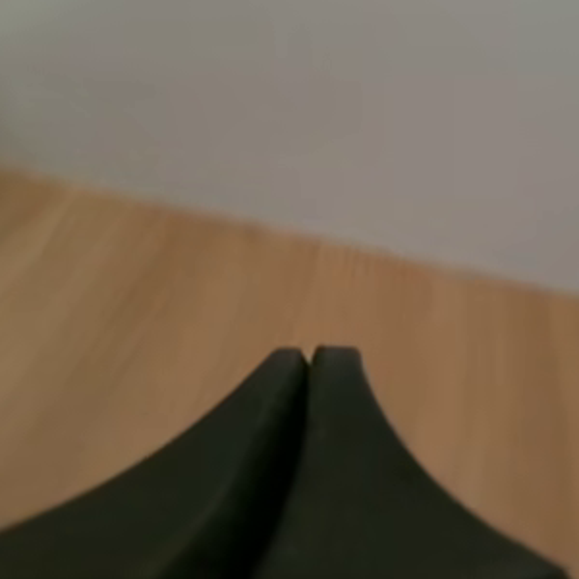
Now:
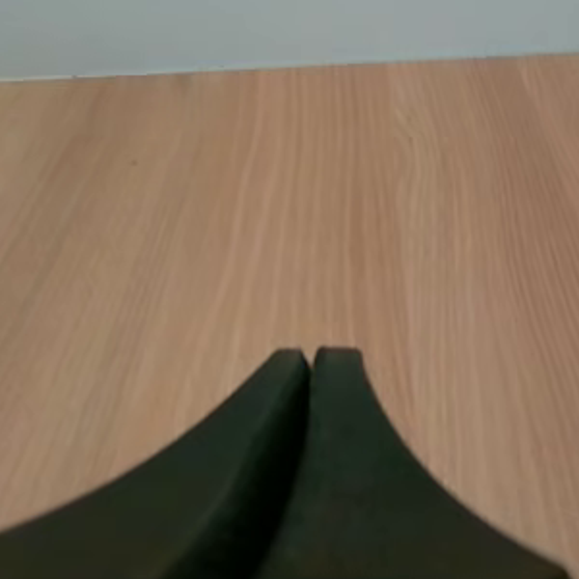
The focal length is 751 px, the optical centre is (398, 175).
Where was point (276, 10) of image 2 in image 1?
[354, 193]
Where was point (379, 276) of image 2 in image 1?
hidden
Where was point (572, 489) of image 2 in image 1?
out of view
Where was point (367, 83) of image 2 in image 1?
[415, 281]
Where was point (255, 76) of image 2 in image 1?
[318, 243]
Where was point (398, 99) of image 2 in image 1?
[439, 306]
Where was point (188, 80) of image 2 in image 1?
[258, 230]
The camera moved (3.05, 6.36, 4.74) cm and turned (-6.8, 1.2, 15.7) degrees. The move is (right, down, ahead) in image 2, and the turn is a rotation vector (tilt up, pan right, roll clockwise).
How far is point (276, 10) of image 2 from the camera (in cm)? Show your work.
In image 1: (354, 193)
Lens distortion: small
Corrected for the turn = (354, 193) rotated by (6.8, -1.2, -15.7) degrees = (333, 118)
Disparity in y = 118 − 10 = 108 px
Pixels from centre = 118 − 175 = -57 px
Depth = (focal length × move down − pixels from centre × move ahead) ÷ disparity = (751 × 6.36 − (-57) × 4.74) ÷ 108 = (4776.36 − (-270.18)) ÷ 108 = 5046.54 ÷ 108 = 46.7 cm
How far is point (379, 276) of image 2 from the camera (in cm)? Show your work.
In image 1: hidden, so can't triangulate
Depth by eye ≈ 32.1 cm
